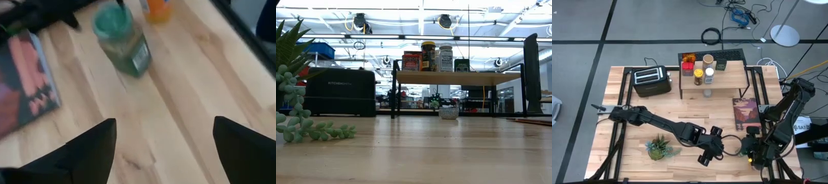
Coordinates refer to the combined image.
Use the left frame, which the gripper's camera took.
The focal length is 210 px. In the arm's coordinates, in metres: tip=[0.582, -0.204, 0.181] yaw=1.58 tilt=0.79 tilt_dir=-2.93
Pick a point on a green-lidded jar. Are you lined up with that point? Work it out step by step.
Green-lidded jar: at (124, 37)
Spot straight below the gripper: (183, 161)
Offset right in the image ≈ -0.051 m
Offset up in the image ≈ 0.117 m
Image right, in the arm's axes = (cos(yaw), sin(yaw)) = (cos(1.58), sin(1.58)) = (-0.009, 1.000)
Image up, in the arm's axes = (-sin(yaw), cos(yaw)) = (-1.000, -0.009)
Move = offset right × image right + offset up × image up = -0.051 × (-0.009, 1.000) + 0.117 × (-1.000, -0.009) = (-0.117, -0.052) m
New position = tip + move = (0.582, -0.204) + (-0.117, -0.052) = (0.465, -0.256) m
Distance to move = √((-0.117)² + (-0.052)²) = 0.128 m
Lined up (within 0.02 m)? 0.128 ≥ 0.02, so no
